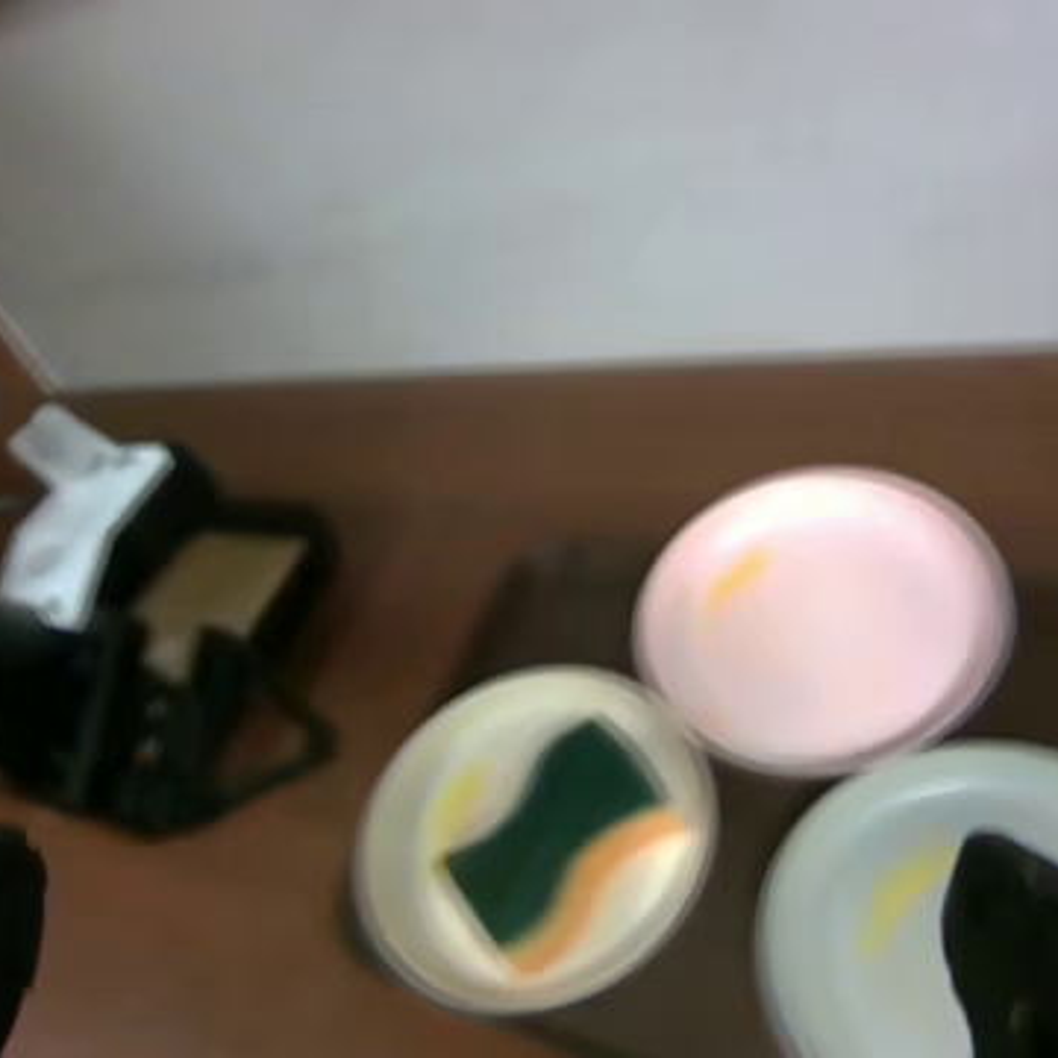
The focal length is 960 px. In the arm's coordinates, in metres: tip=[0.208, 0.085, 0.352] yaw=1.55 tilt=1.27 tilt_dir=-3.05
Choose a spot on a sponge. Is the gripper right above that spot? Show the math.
Sponge: at (533, 877)
Spot straight below the gripper: below the picture
Gap right in the picture ≈ -0.093 m
Gap up in the picture ≈ 0.178 m
Picture right, in the arm's axes = (cos(yaw), sin(yaw)) = (cos(1.55), sin(1.55)) = (0.021, 1.000)
Picture up, in the arm's axes = (-sin(yaw), cos(yaw)) = (-1.000, 0.021)
Move = gap right × picture right + gap up × picture up = -0.093 × (0.021, 1.000) + 0.178 × (-1.000, 0.021) = (-0.180, -0.089) m
Goal = tip + move = (0.208, 0.085) + (-0.180, -0.089) = (0.028, -0.004) m
Length of the move = √((-0.180)² + (-0.089)²) = 0.201 m
Lined up (within 0.02 m)? 0.201 ≥ 0.02, so no
